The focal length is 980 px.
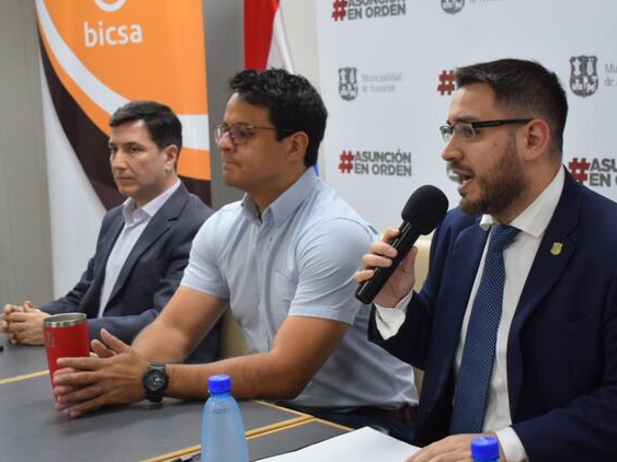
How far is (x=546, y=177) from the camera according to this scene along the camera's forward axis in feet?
6.76

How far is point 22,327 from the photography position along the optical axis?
113 inches

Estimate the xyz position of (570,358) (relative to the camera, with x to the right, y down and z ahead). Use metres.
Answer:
(0.51, 0.25, 1.91)

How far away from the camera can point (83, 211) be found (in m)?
4.43

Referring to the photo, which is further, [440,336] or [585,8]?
[585,8]

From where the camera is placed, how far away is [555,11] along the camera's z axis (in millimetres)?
3088

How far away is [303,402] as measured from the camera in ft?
8.29

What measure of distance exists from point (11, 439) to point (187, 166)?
7.15ft

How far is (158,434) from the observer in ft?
6.58

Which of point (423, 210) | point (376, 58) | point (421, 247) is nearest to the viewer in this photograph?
point (423, 210)

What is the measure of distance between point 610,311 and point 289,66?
2.49 metres

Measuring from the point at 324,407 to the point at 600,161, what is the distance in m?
1.19

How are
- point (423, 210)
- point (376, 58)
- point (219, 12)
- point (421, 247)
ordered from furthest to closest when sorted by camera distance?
1. point (219, 12)
2. point (376, 58)
3. point (421, 247)
4. point (423, 210)

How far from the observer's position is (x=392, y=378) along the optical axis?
258 centimetres

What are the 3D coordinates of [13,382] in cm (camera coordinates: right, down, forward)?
(-74, 38, 247)

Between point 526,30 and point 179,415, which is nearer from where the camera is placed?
point 179,415

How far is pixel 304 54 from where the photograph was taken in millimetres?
4512

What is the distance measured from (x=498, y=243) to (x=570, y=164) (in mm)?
1119

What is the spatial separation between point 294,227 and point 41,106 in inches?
127

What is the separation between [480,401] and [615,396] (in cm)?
31

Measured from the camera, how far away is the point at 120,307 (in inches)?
128

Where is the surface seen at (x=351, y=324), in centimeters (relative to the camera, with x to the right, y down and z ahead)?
(11, 23, 246)

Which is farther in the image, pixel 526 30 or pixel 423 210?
pixel 526 30
